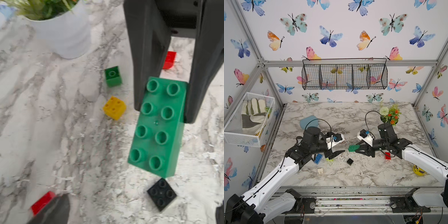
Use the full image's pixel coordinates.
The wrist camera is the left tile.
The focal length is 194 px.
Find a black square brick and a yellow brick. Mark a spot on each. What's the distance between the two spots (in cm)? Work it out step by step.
Black square brick: pixel (161, 194), depth ≈ 28.3 cm
Yellow brick: pixel (114, 107), depth ≈ 35.6 cm
Gap across the image ≈ 13.9 cm
Depth gap = 35.6 - 28.3 = 7.3 cm
Distance = √(gap across the image² + depth gap²) = √(13.9² + 7.3²) = 15.7 cm
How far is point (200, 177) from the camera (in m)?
0.295
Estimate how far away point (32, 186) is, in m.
0.317
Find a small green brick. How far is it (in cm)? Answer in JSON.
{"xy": [112, 76], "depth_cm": 39.6}
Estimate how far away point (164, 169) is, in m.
0.118
